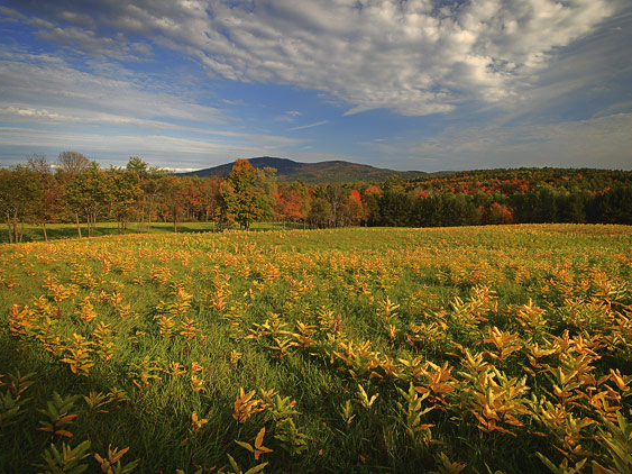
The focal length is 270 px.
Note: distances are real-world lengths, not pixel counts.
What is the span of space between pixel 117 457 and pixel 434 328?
3.15 m

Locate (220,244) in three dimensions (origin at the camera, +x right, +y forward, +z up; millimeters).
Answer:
(-6091, 17086, -487)

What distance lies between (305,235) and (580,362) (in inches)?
892

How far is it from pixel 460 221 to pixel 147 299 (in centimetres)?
6847

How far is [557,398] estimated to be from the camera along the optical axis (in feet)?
7.02

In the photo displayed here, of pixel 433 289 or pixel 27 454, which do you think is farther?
pixel 433 289

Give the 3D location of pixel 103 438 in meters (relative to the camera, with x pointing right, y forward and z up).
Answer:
(-1.59, 2.01, -1.52)

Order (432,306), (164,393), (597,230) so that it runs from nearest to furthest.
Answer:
(164,393), (432,306), (597,230)

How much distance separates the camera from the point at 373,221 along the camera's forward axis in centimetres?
7520

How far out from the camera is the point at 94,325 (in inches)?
157

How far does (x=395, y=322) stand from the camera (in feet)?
14.0

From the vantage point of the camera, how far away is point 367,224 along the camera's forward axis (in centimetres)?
7777

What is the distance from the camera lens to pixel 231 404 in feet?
8.07

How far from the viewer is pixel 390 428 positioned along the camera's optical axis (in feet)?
6.82

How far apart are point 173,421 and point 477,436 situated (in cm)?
245

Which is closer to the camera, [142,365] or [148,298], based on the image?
[142,365]

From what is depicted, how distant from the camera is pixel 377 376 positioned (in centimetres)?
268

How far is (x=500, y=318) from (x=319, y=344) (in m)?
3.18

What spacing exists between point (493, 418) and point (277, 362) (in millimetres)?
2245

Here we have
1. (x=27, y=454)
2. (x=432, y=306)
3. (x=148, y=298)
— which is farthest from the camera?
(x=148, y=298)

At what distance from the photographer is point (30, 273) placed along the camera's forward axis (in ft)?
23.0

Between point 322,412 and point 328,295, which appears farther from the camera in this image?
point 328,295

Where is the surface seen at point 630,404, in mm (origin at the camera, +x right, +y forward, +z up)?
(2602, 2168, -1391)
